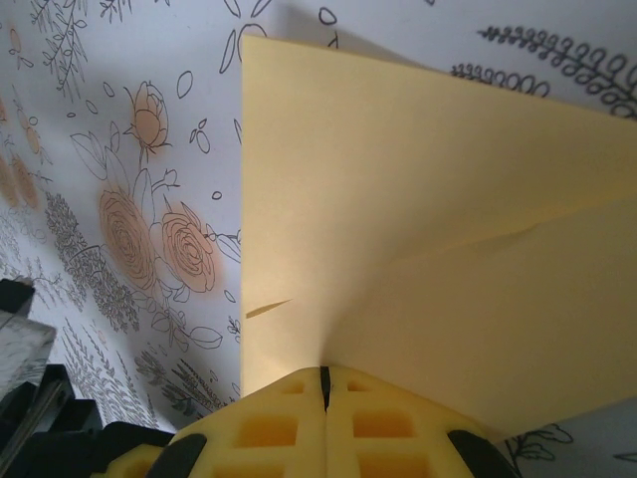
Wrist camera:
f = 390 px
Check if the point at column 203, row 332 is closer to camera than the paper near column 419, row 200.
Nope.
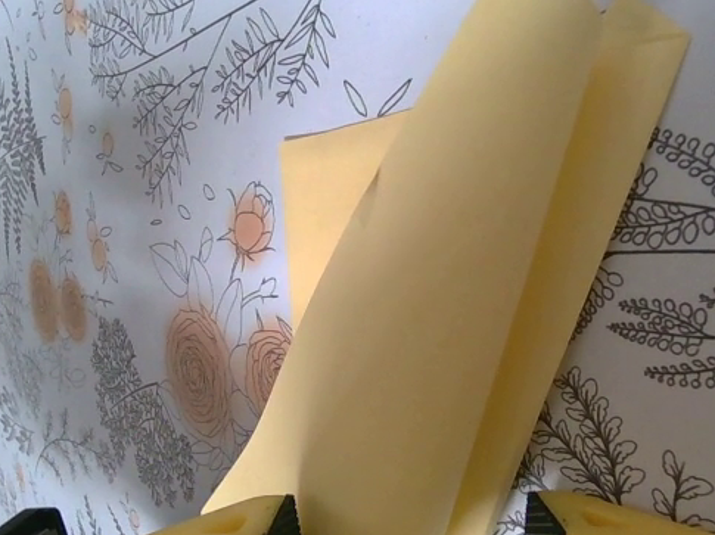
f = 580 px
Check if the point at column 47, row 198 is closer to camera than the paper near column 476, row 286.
Nope.
